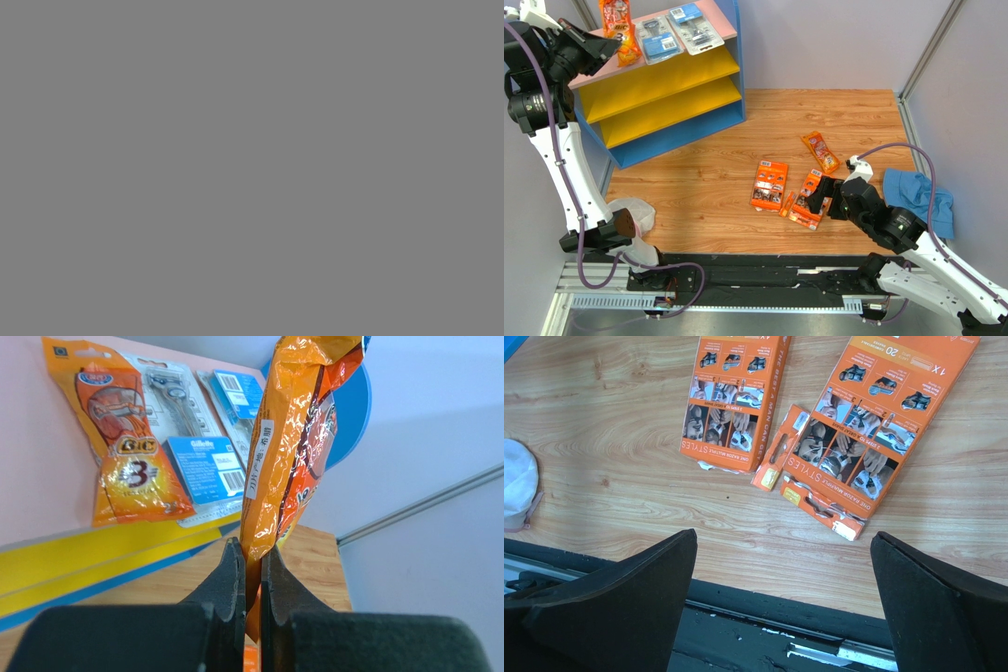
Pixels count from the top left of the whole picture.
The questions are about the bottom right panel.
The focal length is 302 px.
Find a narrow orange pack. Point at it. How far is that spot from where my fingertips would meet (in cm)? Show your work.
Where the fingertips would meet: at (781, 537), depth ≈ 14.9 cm
Narrow orange pack: at (779, 448), depth ≈ 32.9 cm
Ahead = object depth - fingertip depth = 32.9 - 14.9 = 18.0 cm
Right of the fingertips ≈ -0.3 cm
Down from the fingertips ≈ -7.7 cm
Straight-line distance = √(ahead² + right² + down²) = √(18.0² + (-0.3)² + (-7.7)²) = 19.6 cm
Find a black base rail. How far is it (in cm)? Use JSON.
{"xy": [769, 623], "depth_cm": 35.6}
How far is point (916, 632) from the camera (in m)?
0.098
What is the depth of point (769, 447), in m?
0.337
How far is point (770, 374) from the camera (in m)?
0.310
